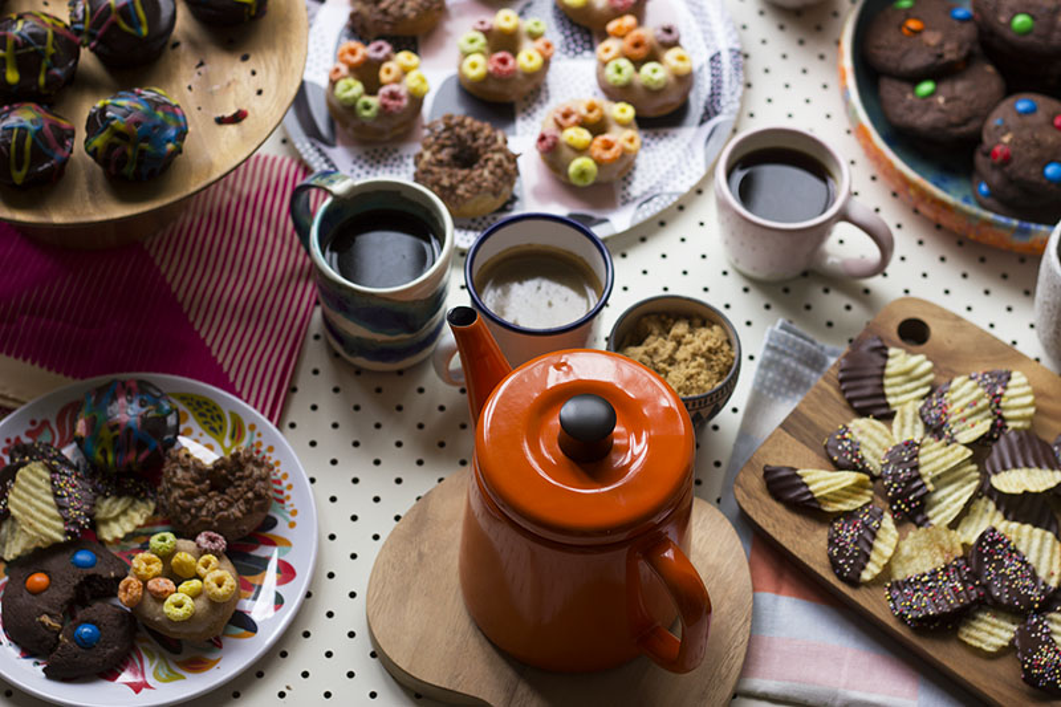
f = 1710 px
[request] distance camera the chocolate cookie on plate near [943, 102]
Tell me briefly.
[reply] Somewhere near 111.4 cm.
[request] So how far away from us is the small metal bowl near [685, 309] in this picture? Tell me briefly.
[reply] Maybe 100.8 cm.
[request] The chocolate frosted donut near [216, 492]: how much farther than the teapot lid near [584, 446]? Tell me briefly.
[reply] Close to 15.3 cm.
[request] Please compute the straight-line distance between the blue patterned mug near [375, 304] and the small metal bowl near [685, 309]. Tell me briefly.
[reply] roughly 18.2 cm
